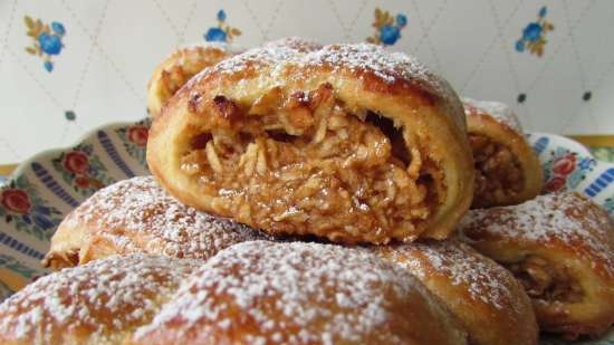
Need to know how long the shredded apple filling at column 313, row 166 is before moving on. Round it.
~7 centimetres
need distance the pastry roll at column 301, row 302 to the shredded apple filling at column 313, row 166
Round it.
~6 centimetres
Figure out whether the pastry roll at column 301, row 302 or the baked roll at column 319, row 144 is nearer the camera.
the pastry roll
